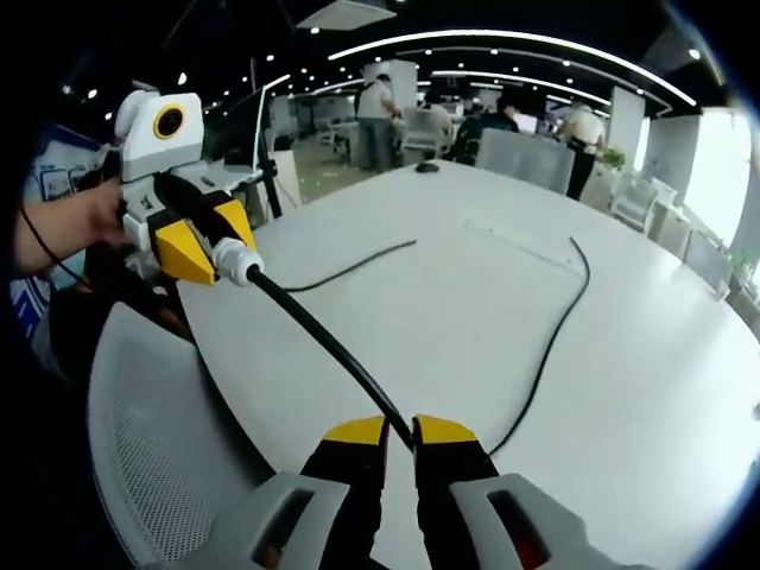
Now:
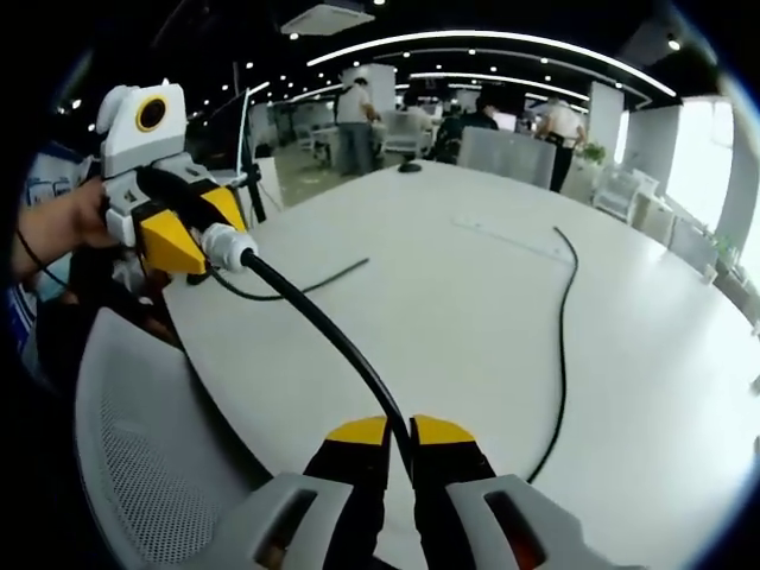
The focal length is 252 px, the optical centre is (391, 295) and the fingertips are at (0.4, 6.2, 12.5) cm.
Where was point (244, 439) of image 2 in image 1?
[247, 432]
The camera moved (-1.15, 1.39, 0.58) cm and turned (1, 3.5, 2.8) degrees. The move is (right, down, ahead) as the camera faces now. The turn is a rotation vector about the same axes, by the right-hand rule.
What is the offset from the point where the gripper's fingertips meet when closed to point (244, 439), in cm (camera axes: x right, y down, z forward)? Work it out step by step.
In image 1: (247, 432)
Lens distortion: too large to triangulate
Estimated depth ≈ 20.5 cm
Right of the camera ≈ -16.0 cm
Down from the camera ≈ 15.6 cm
From the fingertips = (right, down, depth) - fingertips = (-16.0, 15.6, 20.5) - (0.4, 6.2, 12.5) = (-16.4, 9.4, 8.0) cm
Between the fingers? no
